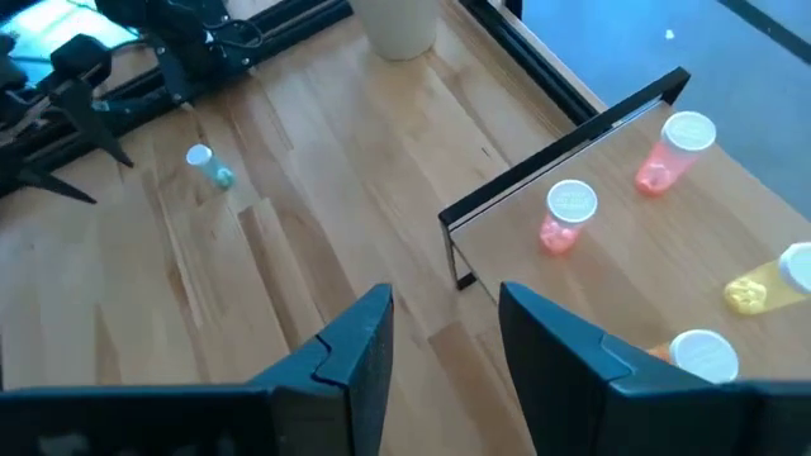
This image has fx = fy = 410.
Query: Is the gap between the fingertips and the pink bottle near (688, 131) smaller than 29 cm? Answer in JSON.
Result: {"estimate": true}
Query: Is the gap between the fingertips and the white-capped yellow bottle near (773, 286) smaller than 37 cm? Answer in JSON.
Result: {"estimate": true}
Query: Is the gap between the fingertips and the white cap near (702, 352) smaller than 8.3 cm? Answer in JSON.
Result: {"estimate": false}
